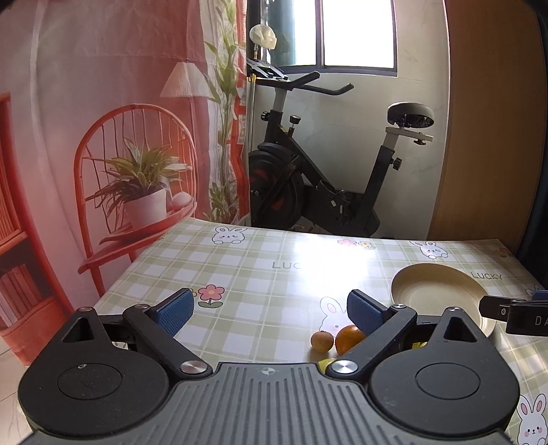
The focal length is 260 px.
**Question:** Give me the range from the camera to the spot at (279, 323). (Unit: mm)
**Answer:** 327 millimetres

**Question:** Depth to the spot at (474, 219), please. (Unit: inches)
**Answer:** 21.3 inches

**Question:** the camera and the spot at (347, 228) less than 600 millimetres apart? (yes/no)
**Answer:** no

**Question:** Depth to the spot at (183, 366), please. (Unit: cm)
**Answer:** 6.0 centimetres

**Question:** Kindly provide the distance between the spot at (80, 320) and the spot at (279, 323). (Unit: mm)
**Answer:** 281 millimetres

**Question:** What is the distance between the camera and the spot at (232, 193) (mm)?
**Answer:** 1149 millimetres

